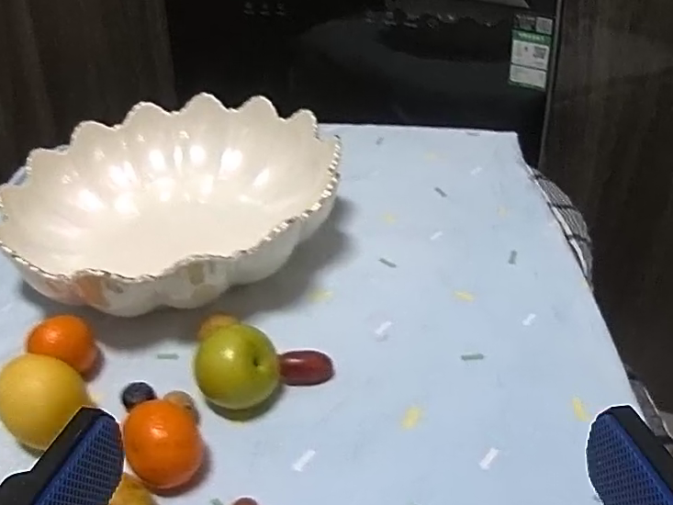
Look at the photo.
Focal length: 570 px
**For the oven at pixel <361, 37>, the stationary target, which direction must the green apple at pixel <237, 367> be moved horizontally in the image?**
right

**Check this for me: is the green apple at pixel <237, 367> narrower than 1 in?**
no

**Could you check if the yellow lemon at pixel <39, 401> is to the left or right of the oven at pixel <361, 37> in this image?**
left

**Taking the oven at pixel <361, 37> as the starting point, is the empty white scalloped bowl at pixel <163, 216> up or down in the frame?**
down

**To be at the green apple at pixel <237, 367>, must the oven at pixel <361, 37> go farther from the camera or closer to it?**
closer

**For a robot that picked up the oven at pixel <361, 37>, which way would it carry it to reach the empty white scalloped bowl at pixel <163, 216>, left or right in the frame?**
left

